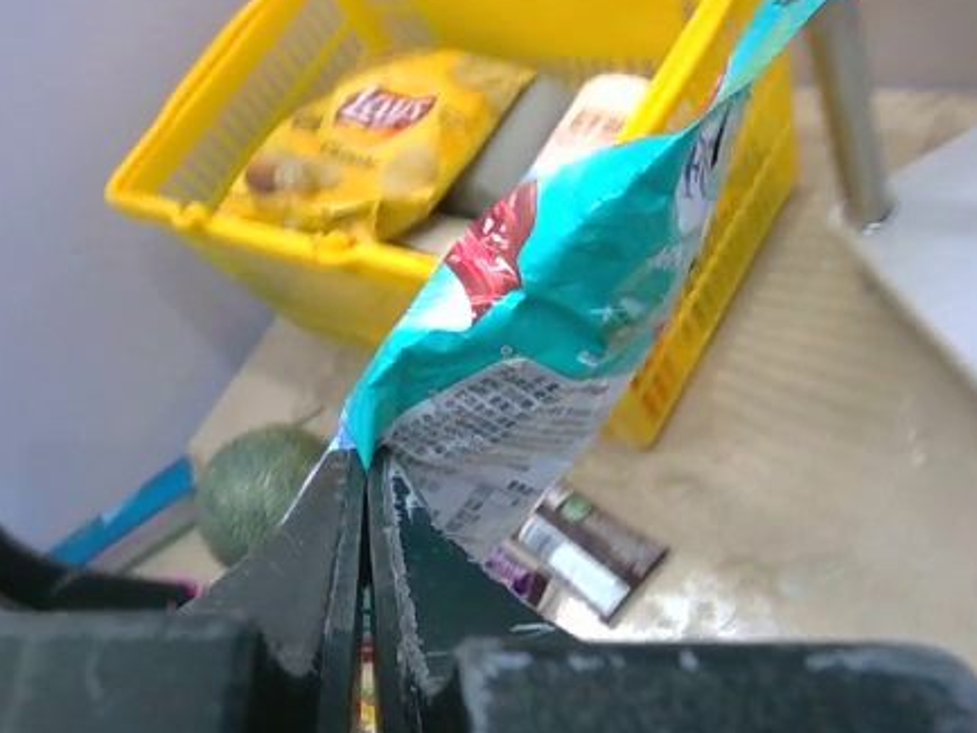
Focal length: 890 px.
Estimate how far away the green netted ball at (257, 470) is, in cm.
63.2
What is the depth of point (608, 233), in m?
0.121
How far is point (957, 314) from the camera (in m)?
0.478
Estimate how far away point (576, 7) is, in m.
0.669
